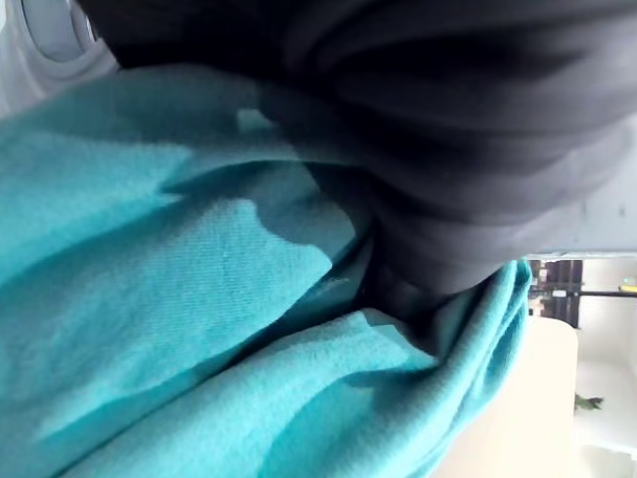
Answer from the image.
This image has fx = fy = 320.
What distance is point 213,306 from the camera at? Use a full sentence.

The distance between the camera and point 213,306 comes out to 2.6 inches.

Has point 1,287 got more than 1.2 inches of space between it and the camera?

Yes.

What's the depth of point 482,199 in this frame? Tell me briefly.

The range from the camera to point 482,199 is 2.7 inches.

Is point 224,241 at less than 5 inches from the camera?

Yes.

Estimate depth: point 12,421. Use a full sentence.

Seen from the camera, point 12,421 lies at a depth of 2.7 inches.

